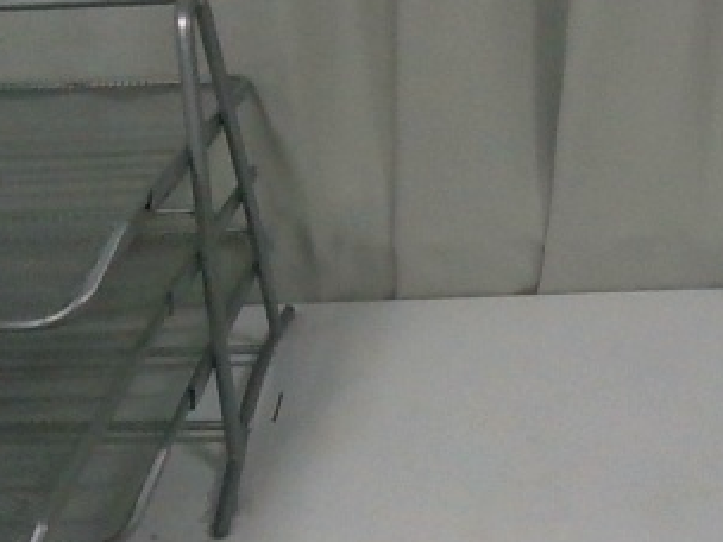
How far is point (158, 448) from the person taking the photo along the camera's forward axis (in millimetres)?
525

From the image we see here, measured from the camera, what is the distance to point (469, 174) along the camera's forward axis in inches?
27.85

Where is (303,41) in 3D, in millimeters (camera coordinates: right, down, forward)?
(-38, -154, 671)

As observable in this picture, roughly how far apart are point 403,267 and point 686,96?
0.24 metres

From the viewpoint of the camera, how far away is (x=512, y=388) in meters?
0.64

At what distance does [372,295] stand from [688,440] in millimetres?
284

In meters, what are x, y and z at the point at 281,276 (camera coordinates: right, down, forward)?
(-0.061, 0.006, 0.752)

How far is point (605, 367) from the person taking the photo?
26.05 inches

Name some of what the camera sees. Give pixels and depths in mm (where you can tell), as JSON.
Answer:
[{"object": "white table", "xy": [550, 524], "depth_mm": 505}, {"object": "rack", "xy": [29, 284]}]

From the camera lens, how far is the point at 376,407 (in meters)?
0.62

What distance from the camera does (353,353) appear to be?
693mm

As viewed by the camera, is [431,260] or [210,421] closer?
[210,421]

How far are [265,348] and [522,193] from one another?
222 mm

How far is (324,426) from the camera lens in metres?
0.60

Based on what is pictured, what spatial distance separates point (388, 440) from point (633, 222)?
0.894 feet

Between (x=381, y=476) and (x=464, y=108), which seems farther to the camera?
(x=464, y=108)

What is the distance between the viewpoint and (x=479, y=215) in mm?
723

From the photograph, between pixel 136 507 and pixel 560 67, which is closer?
pixel 136 507
